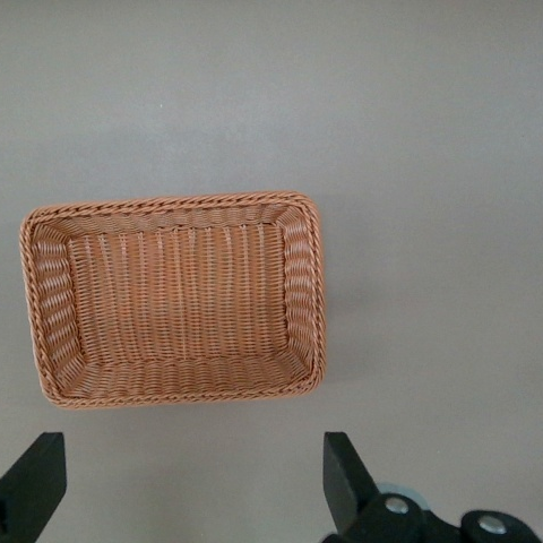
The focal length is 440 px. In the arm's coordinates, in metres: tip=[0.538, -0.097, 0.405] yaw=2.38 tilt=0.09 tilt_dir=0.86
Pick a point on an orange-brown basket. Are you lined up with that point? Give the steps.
Orange-brown basket: at (167, 300)
Where the gripper would land: (213, 271)
Gap right in the picture ≈ -0.059 m
Gap up in the picture ≈ -0.035 m
Picture right, in the arm's axes = (cos(yaw), sin(yaw)) = (cos(2.38), sin(2.38)) = (-0.724, 0.690)
Picture up, in the arm's axes = (-sin(yaw), cos(yaw)) = (-0.690, -0.724)
Move = gap right × picture right + gap up × picture up = -0.059 × (-0.724, 0.690) + (-0.035) × (-0.690, -0.724) = (0.067, -0.015) m
Target = tip + move = (0.538, -0.097) + (0.067, -0.015) = (0.605, -0.112) m
Length of the move = √(0.067² + (-0.015)²) = 0.069 m
Lined up (within 0.02 m)? 0.069 ≥ 0.02, so no
